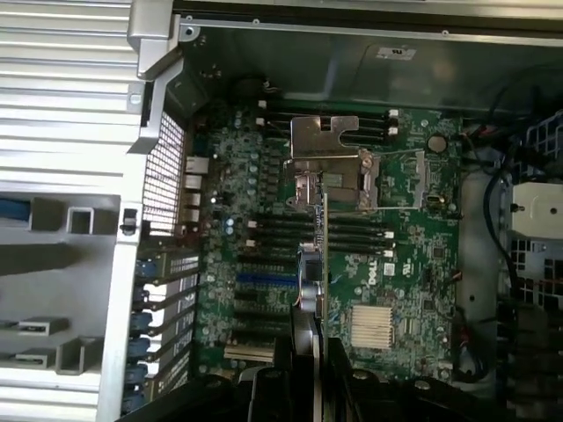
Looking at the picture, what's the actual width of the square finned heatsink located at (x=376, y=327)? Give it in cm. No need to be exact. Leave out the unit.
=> 4
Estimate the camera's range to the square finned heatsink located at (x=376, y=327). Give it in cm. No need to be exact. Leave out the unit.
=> 38
